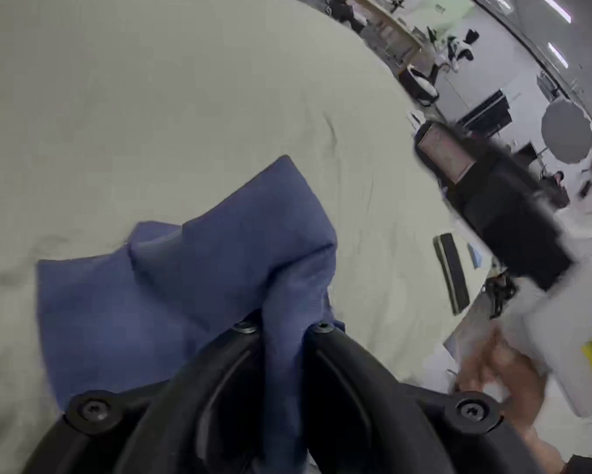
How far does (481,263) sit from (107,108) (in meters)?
0.810

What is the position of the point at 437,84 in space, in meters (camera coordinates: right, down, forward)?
(2.729, -2.736, 3.601)

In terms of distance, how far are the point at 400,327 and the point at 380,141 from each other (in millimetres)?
363

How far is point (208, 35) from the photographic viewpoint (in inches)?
12.41

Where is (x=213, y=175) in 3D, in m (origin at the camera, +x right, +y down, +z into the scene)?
(-0.084, -0.061, 0.240)

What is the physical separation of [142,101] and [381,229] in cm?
36.4

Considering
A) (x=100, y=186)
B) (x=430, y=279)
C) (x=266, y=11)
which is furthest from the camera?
(x=266, y=11)

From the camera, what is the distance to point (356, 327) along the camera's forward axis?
0.280m

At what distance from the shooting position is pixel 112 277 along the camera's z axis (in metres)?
0.153

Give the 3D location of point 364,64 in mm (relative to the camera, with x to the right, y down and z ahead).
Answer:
(246, -572, 687)

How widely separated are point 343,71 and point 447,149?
1.855 ft

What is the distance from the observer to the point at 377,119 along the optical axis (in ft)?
1.703

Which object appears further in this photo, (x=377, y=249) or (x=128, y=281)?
(x=377, y=249)

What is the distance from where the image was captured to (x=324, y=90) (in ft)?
1.425

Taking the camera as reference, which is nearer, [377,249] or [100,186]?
[100,186]

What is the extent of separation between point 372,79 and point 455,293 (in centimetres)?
64.0

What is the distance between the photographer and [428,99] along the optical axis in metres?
3.206

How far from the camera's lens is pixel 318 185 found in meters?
0.323

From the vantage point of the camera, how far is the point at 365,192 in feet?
1.236

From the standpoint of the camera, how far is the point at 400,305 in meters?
0.332

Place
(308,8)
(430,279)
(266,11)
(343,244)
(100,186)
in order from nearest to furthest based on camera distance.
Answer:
(100,186) → (343,244) → (430,279) → (266,11) → (308,8)

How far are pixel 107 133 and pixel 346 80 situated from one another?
542mm

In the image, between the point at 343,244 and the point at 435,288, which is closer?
the point at 343,244
